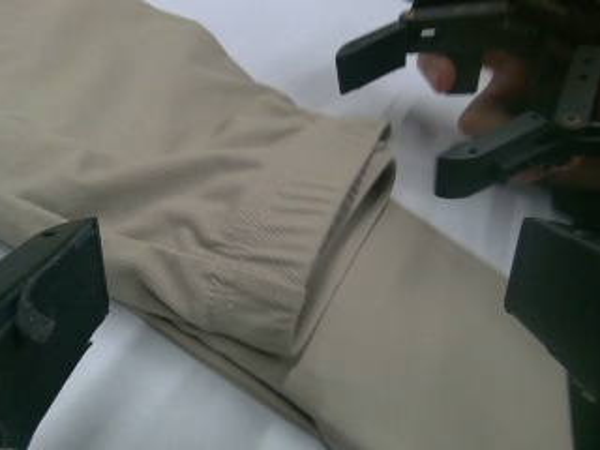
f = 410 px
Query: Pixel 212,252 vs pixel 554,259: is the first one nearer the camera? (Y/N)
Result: N
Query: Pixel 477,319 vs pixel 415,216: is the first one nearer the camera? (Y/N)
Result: Y
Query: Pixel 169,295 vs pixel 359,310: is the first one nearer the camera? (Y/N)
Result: Y
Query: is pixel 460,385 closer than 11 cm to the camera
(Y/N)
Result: N
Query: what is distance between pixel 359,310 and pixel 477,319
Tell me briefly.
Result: The distance from pixel 359,310 to pixel 477,319 is 5.7 cm.
